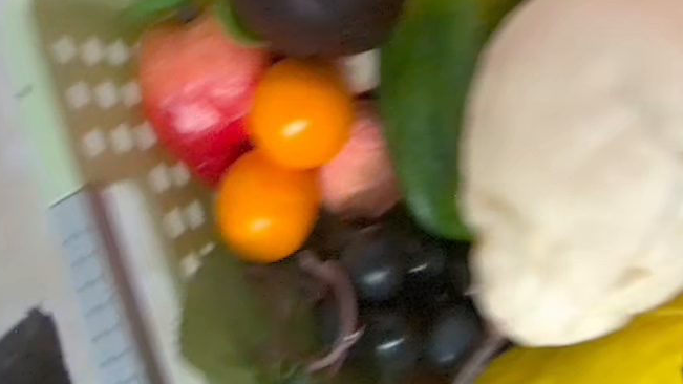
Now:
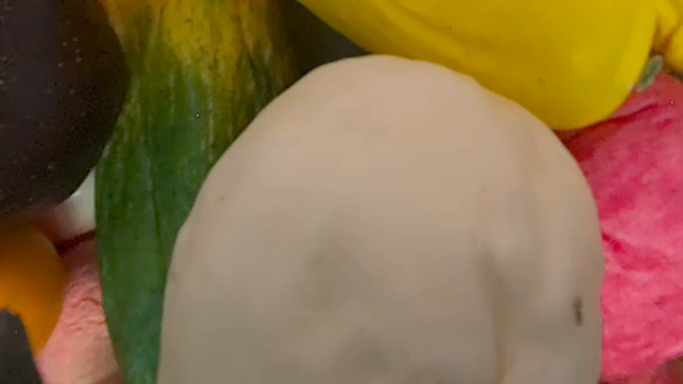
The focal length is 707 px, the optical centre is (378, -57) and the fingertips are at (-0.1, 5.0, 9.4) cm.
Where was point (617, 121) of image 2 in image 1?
out of view
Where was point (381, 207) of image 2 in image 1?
[639, 38]
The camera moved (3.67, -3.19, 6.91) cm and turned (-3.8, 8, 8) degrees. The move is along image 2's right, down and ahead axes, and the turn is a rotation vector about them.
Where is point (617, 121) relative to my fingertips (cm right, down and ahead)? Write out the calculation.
In image 1: out of view, so can't triangulate
Estimated depth ≈ 14.3 cm
Right of the camera ≈ 4.8 cm
Down from the camera ≈ 3.4 cm
From the fingertips = (right, down, depth) - fingertips = (4.8, 3.4, 14.3) - (-0.1, 5.0, 9.4) = (4.9, -1.6, 4.9) cm
Would the fingertips close on that exact spot? no
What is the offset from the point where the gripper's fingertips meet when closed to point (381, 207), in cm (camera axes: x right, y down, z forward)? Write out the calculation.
In image 1: (639, 38)
Lens distortion: small
Without the rotation = (639, 38) rotated by (3.8, -8, -8) degrees = (538, -41)
Disparity in y = -41 - 207 = -248 px
Pixels from centre = -41 - (-57) = 16 px
Depth = (focal length * move down - pixels from centre * move ahead) / disparity = (707 * (-3.19) - 16 * 6.91) / (-248) = (-2255.33 - 110.56) / (-248) = -2365.89 / (-248) = 9.5 cm
Right of the camera ≈ 0.0 cm
Down from the camera ≈ 3.4 cm
From the fingertips = (right, down, depth) - fingertips = (0.0, 3.4, 9.5) - (-0.1, 5.0, 9.4) = (0.1, -1.6, 0.1) cm
Would the fingertips close on that exact spot? maybe
